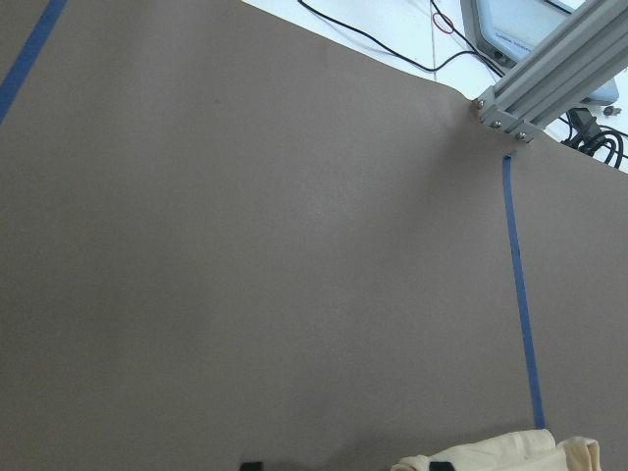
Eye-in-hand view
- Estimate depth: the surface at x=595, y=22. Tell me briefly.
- Approximately 0.350 meters.
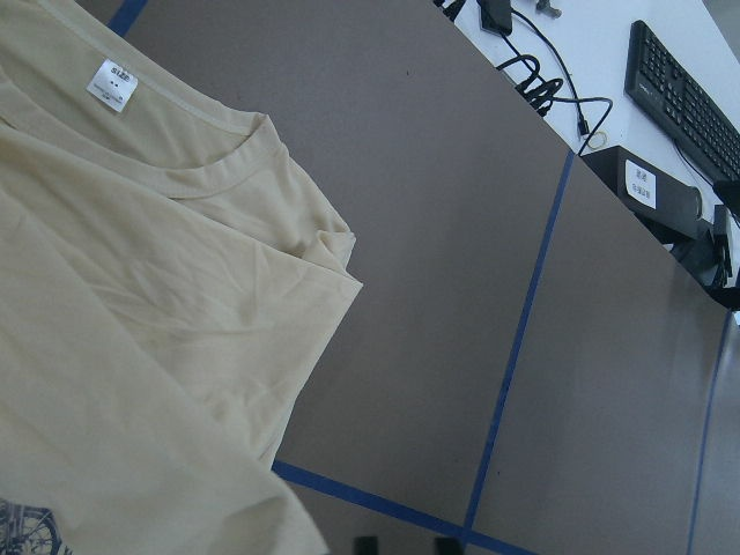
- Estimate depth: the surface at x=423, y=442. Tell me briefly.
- Approximately 0.425 meters.
